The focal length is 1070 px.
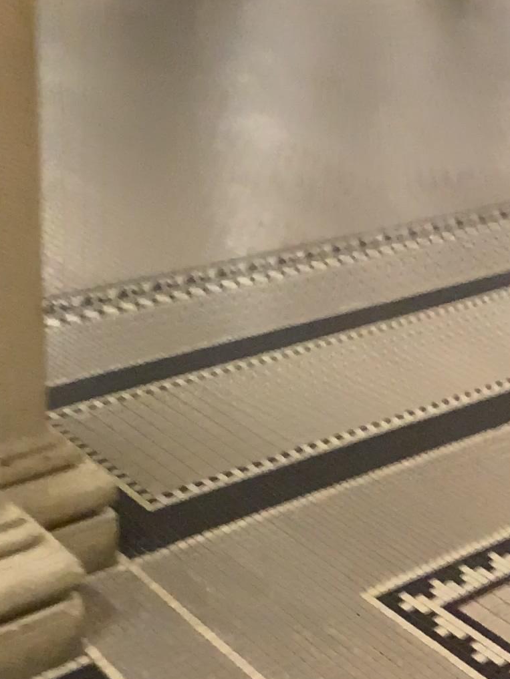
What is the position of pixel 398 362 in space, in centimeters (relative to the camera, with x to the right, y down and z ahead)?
(38, 6, 283)

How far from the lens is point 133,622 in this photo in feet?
5.69

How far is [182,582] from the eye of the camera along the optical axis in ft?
6.08

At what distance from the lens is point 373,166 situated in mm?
4664

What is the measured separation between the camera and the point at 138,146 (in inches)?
182

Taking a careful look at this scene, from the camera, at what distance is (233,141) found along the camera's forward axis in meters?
4.78

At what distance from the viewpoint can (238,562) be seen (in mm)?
1923

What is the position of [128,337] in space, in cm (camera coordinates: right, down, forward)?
(-34, -1, 286)

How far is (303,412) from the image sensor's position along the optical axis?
251 cm

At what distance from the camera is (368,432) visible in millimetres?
2445

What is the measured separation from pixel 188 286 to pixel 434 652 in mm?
1755

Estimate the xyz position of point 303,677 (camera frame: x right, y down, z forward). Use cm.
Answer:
(8, 53, 165)

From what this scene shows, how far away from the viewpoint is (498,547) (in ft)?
6.67

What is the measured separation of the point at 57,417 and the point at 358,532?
29.5 inches
